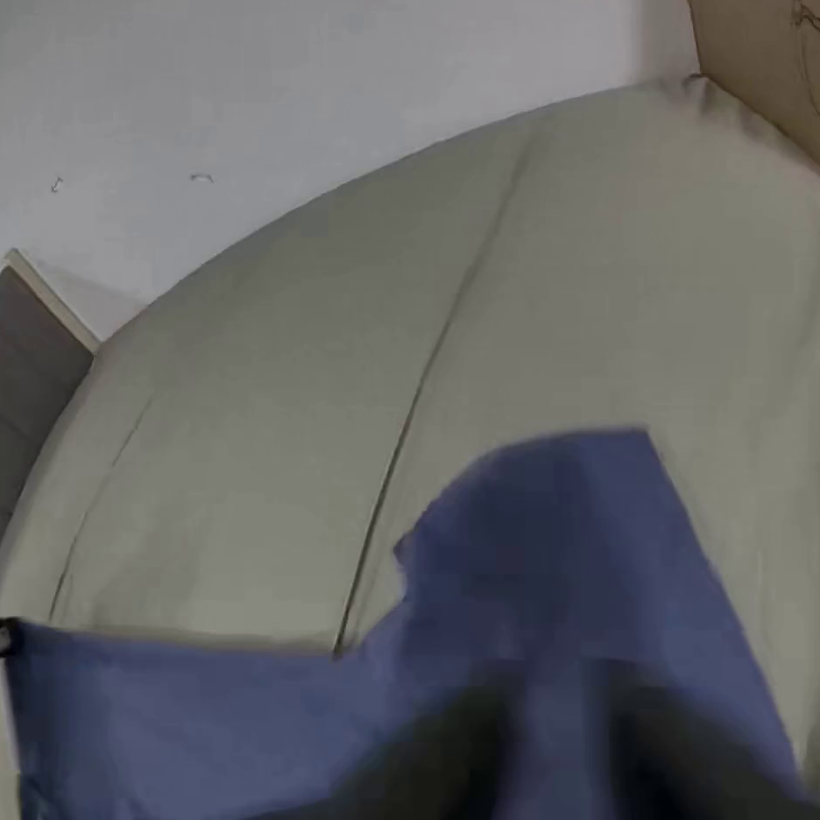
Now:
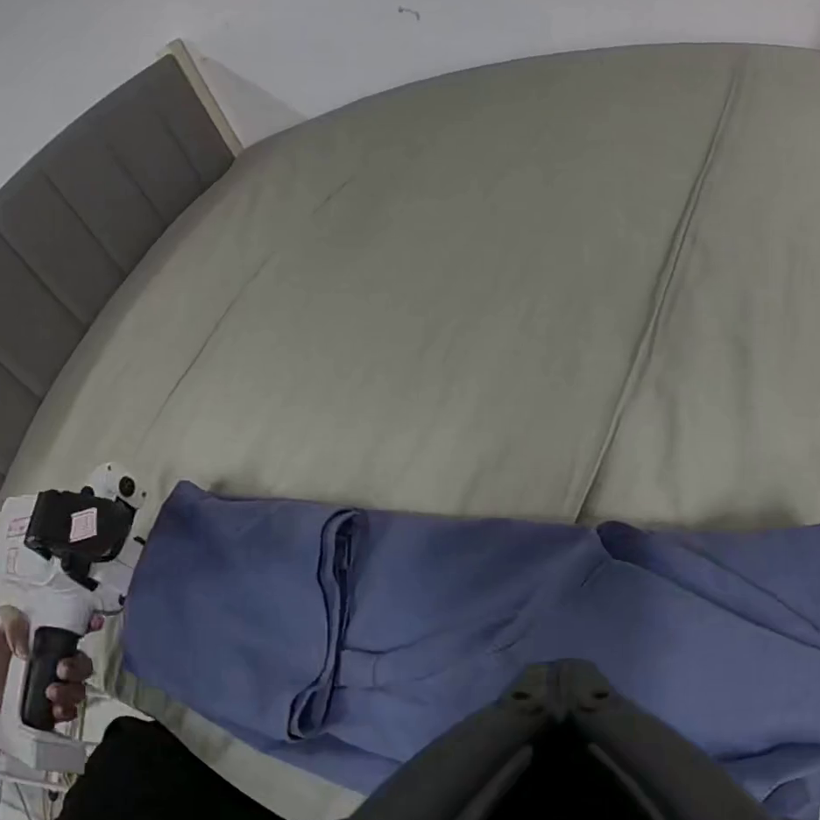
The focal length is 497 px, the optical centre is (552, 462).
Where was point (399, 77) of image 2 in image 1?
[216, 243]
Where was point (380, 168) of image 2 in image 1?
[170, 391]
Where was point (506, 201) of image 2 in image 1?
[243, 447]
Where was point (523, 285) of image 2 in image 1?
[238, 590]
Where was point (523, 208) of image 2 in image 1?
[253, 459]
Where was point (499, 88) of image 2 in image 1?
[287, 248]
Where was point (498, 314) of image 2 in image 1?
[218, 637]
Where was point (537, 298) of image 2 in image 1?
[247, 612]
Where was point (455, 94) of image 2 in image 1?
[252, 262]
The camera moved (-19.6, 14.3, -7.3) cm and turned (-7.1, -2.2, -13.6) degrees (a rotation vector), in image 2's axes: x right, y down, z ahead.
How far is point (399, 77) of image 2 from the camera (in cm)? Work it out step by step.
Same point in image 1: (216, 243)
Lens distortion: too large to triangulate
Depth by eye ~ 84.8 cm
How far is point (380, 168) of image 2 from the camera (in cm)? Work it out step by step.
Same point in image 1: (170, 391)
Lens distortion: too large to triangulate
Depth by eye ~ 59.3 cm
